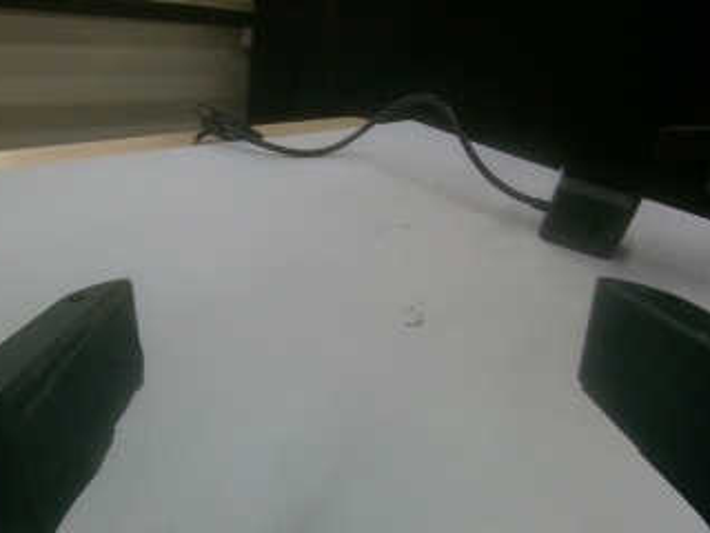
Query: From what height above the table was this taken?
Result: 15.9 centimetres
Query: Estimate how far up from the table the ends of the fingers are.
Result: 9.7 centimetres
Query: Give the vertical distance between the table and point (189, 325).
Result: 0.0 centimetres
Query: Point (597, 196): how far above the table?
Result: 5.0 centimetres
